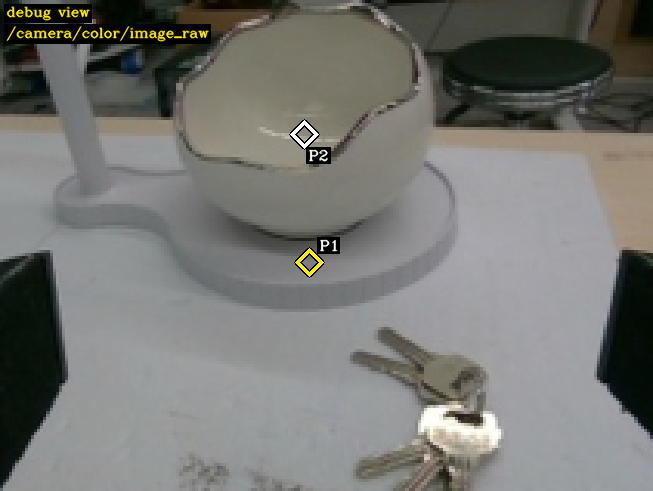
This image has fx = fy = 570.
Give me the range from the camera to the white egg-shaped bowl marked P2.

Approximately 343 mm.

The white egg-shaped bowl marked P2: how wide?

Approximately 124 mm.

